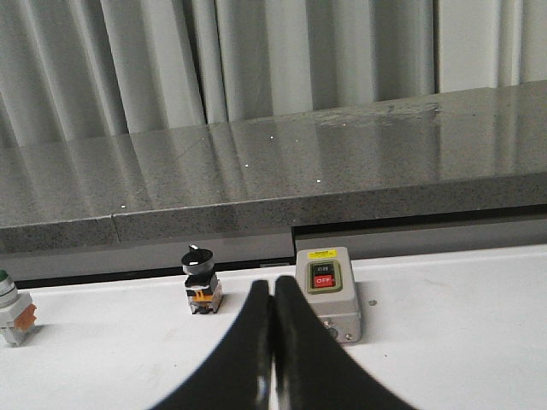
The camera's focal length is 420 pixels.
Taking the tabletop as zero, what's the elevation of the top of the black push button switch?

Measured up from the tabletop, the highest point of the black push button switch is at 52 millimeters.

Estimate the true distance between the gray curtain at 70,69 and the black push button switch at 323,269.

The distance of the gray curtain at 70,69 from the black push button switch at 323,269 is about 1011 millimeters.

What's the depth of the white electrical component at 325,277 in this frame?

From the look of it, the white electrical component at 325,277 is 403 millimeters from the camera.

